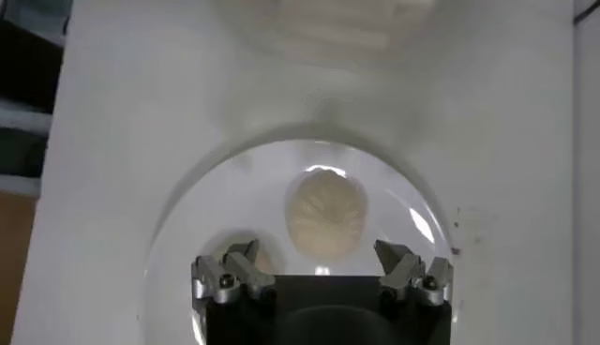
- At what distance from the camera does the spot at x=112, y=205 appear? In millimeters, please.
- Somewhere near 299 millimeters.
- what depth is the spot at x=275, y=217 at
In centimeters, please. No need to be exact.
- Estimated at 30 centimeters.
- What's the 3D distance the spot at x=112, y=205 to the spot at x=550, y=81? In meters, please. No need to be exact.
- About 0.50 meters.
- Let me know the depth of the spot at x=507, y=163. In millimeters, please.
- Approximately 339 millimeters.
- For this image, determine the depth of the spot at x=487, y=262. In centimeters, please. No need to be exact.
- 33 centimeters from the camera.
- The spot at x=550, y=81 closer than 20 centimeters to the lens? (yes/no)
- No.
